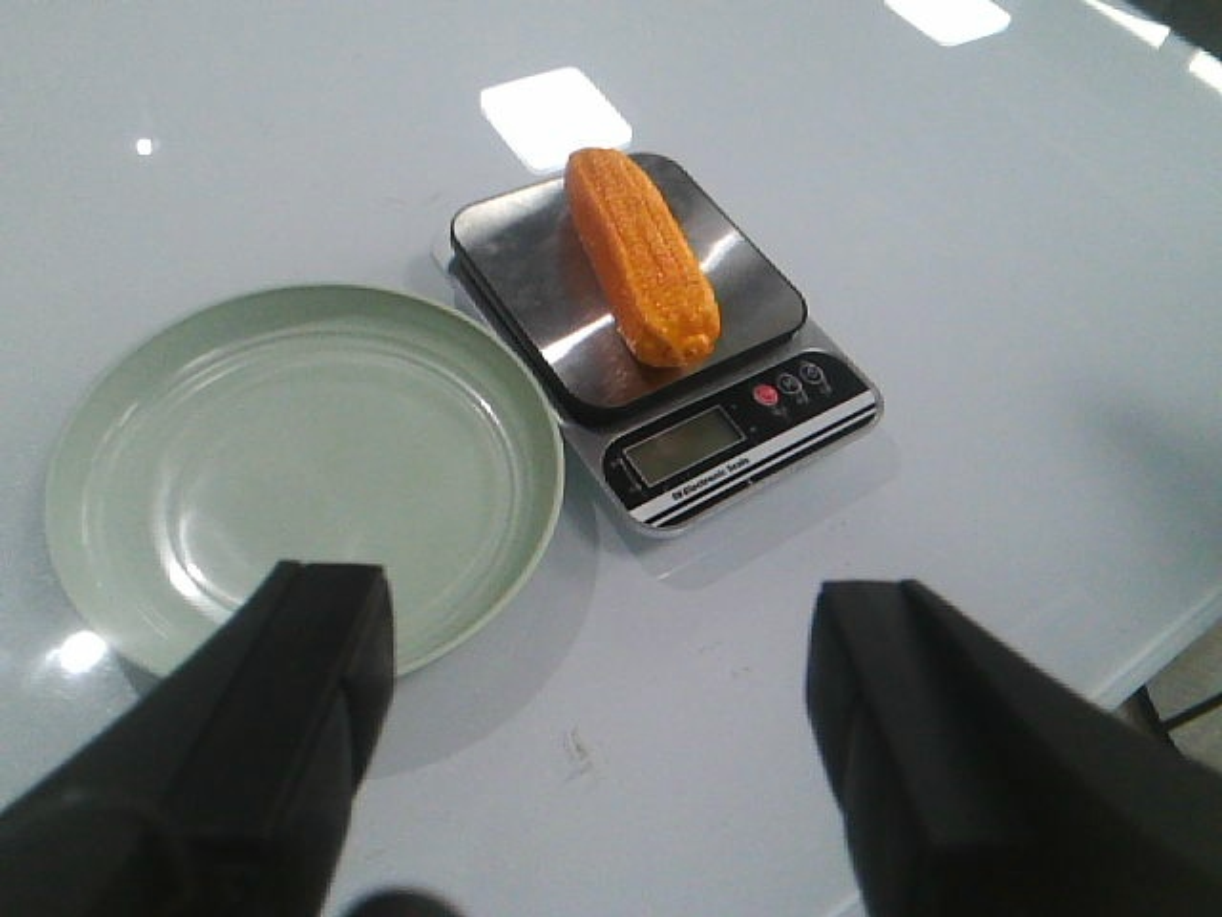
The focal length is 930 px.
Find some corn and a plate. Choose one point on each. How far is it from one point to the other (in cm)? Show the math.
Corn: at (655, 285), depth ≈ 39.9 cm
Plate: at (337, 425), depth ≈ 41.6 cm
Offset in the image plane ≈ 15.3 cm
Depth offset = 41.6 - 39.9 = 1.7 cm
Distance = sqrt(offset in the image plane^2 + depth offset^2) = sqrt(15.3^2 + 1.7^2) = 15.4 cm
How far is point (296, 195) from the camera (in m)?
0.514
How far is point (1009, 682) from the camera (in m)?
0.084
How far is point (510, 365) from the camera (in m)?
0.420
